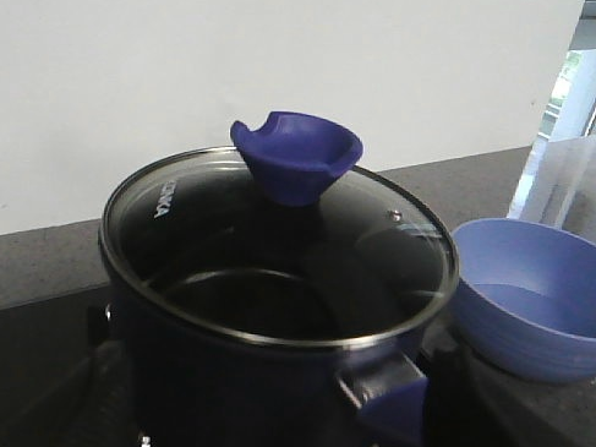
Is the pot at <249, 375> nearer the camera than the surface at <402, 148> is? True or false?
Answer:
True.
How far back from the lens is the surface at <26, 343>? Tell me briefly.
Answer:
15.8 inches or so.
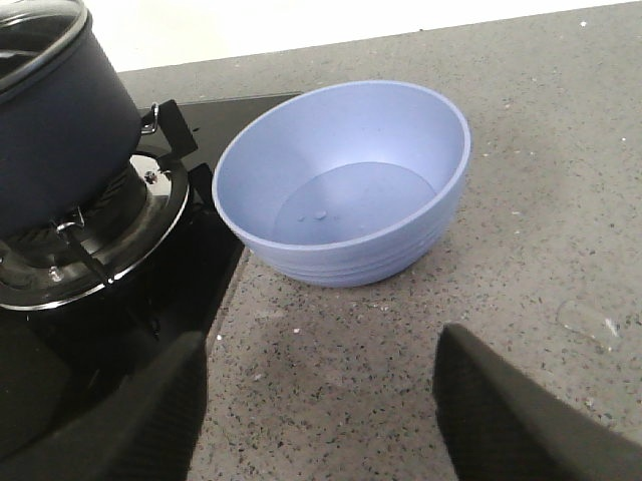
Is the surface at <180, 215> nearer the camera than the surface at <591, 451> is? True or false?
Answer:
False.
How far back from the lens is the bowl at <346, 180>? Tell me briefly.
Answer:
13.9 inches or so.
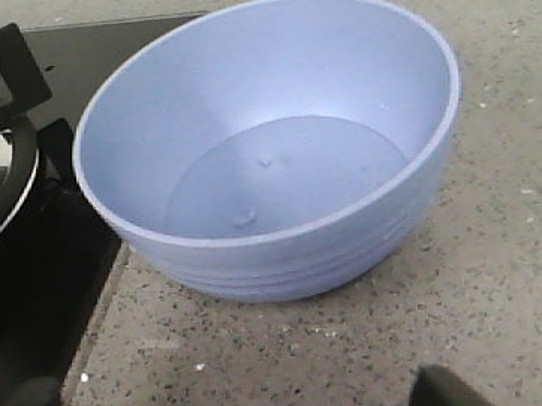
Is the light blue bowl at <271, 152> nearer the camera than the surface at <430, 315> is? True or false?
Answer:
False.
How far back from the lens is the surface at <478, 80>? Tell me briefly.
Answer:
15.0 inches or so.
